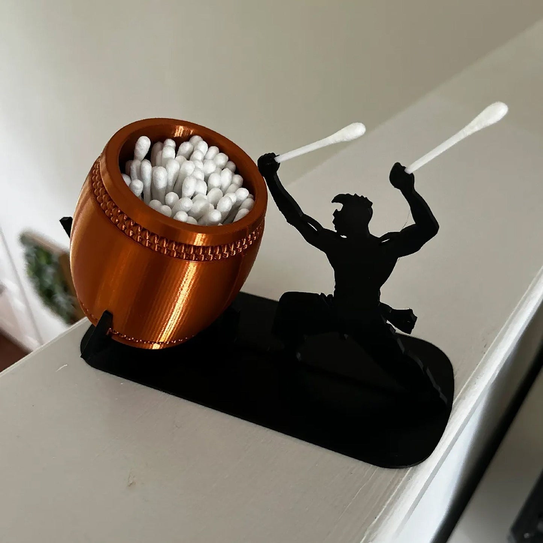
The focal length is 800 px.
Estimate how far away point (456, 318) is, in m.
0.41
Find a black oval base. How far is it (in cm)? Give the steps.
Position in the image: (293, 385)
Edges: (84, 336), (448, 418)
Size in pixels = √((448 - 84)² + (418 - 336)²) = 373 px
True size ≈ 17.4 cm
Distance = focal length · true size / size in pixels = 800 · 17.4 / 373 = 37.3 cm
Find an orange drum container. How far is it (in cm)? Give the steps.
Position in the image: (158, 247)
Edges: (150, 347), (169, 119)
Size in pixels = √((169 - 150)² + (347 - 119)²) = 229 px
True size ≈ 10.0 cm
Distance = focal length · true size / size in pixels = 800 · 10.0 / 229 = 34.9 cm
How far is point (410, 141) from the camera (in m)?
0.55
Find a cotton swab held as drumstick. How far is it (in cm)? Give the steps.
Position in the image: (466, 131)
Edges: (407, 171), (505, 104)
Size in pixels = √((505 - 407)² + (171 - 104)²) = 119 px
True size ≈ 4.8 cm
Distance = focal length · true size / size in pixels = 800 · 4.8 / 119 = 32.3 cm
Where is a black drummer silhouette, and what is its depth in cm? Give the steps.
Position in the image: (357, 279)
Edges: (273, 153), (416, 396)
Size in pixels = √((416 - 273)² + (396 - 153)²) = 282 px
True size ≈ 12.7 cm
Distance = focal length · true size / size in pixels = 800 · 12.7 / 282 = 36.0 cm
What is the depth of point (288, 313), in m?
0.37
